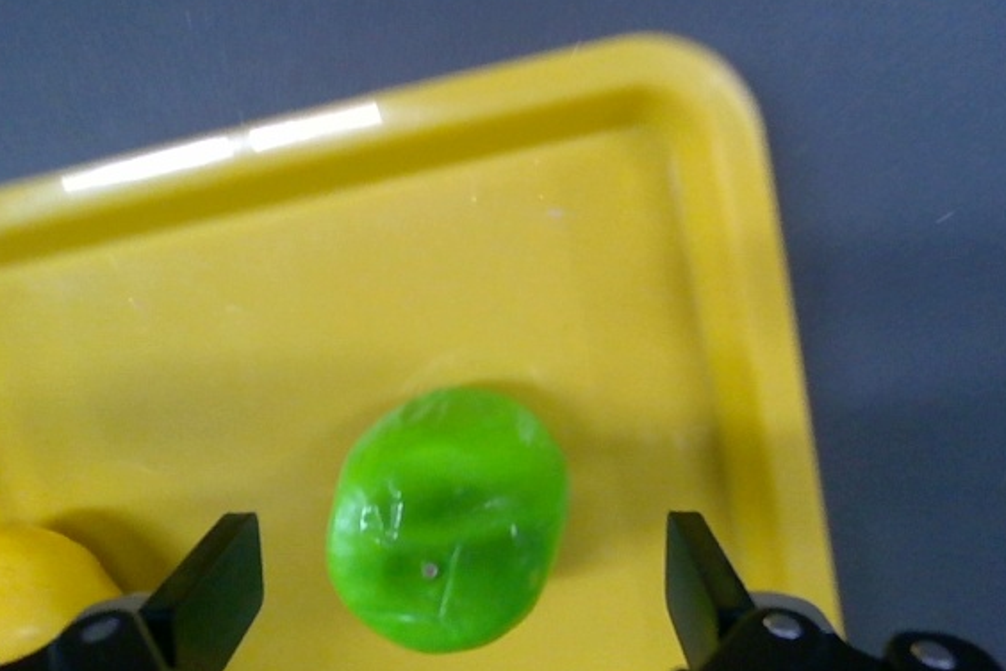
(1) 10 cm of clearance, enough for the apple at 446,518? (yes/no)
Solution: Yes.
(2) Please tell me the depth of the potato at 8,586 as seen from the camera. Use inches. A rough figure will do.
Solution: 9 in.
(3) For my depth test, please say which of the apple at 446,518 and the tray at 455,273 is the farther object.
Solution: The tray.
